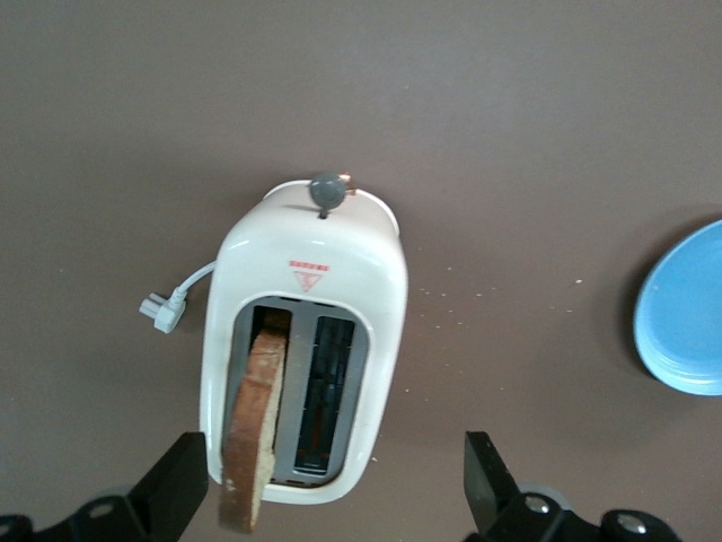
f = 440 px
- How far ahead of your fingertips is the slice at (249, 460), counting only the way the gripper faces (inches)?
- Measured along the approach axis, the fingertips are short of the slice at (249, 460) by 2.4 in.
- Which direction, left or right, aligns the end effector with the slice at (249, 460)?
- To line up with the slice at (249, 460), the gripper must shift left.
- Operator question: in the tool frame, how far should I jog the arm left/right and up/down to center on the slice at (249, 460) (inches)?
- The in-plane displacement from the gripper axis to the slice at (249, 460) amounts to 2.0 in to the left and 1.6 in down.
